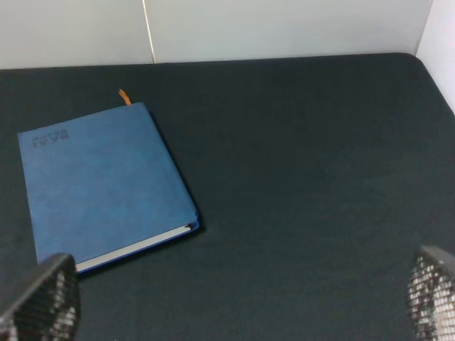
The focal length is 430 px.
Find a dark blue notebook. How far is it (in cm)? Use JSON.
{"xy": [100, 186], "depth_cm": 46.1}
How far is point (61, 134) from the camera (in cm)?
51.5
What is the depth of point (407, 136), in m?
0.54
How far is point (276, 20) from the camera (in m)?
0.63
